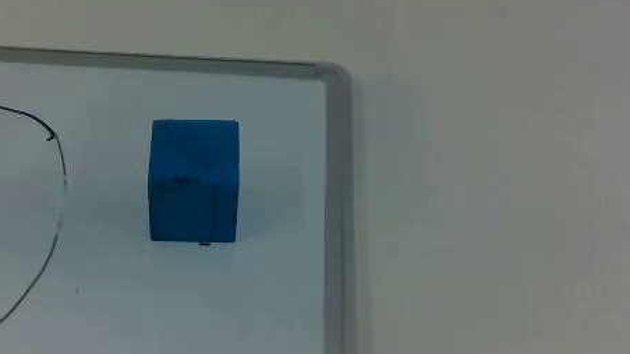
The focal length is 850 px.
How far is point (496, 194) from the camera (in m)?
0.517
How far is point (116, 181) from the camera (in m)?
0.525
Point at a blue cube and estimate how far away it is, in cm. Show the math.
Pixel: (193, 165)
Endpoints: (193, 120), (193, 241)
Apparent span = 241 - 120 = 121 px
Real span ≈ 6.9 cm
Depth = focal length × real span / apparent span = 850 × 6.9 / 121 = 48.5 cm
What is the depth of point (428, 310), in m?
0.462
